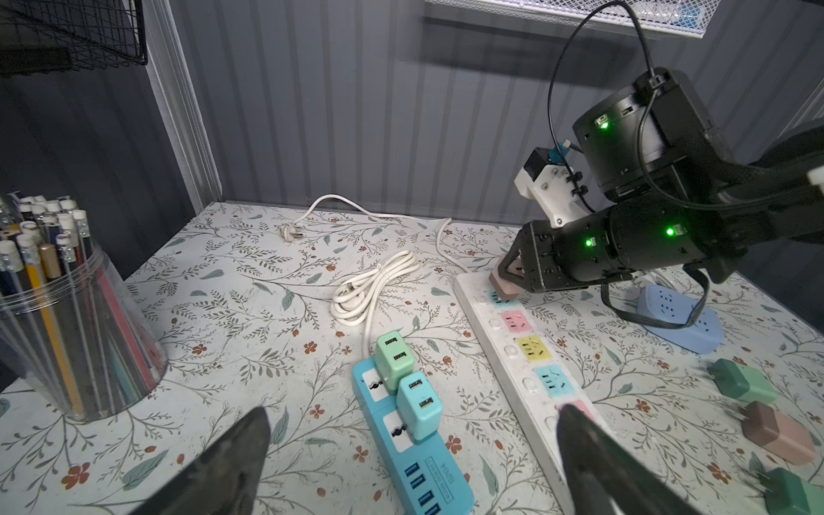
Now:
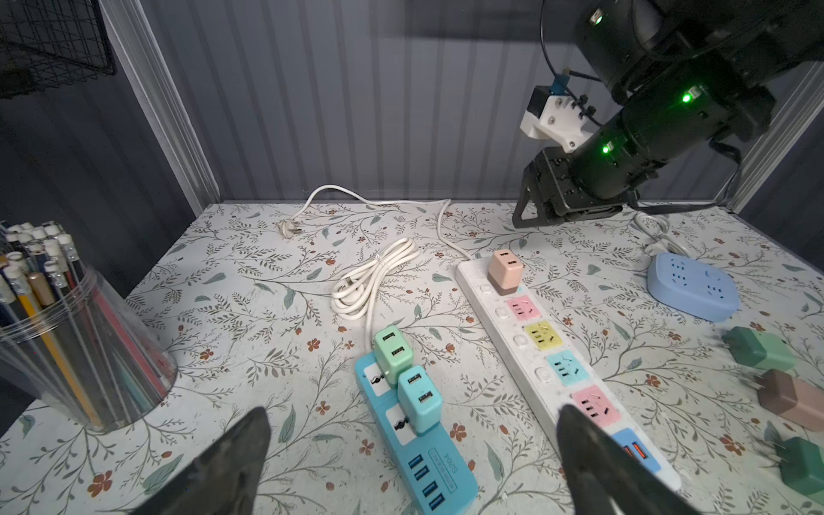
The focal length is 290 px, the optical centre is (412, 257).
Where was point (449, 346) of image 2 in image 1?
[447, 359]
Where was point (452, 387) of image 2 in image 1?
[448, 399]
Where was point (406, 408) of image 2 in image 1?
[405, 414]
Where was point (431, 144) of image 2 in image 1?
[436, 164]
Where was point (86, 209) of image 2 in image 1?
[90, 193]
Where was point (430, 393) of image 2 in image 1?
[431, 399]
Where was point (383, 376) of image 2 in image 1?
[381, 382]
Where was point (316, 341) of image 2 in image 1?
[313, 344]
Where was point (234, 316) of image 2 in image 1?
[231, 314]
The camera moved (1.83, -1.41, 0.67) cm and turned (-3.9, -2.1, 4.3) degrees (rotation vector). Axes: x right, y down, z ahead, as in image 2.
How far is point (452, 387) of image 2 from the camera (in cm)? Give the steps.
Same point in image 1: (448, 399)
Lens distortion: small, but non-square pixels can throw off triangulation
Depth by eye ~ 33.3 cm
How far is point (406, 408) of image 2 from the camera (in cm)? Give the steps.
Same point in image 1: (405, 414)
Lens distortion: small, but non-square pixels can throw off triangulation
Depth by eye ~ 26.1 cm
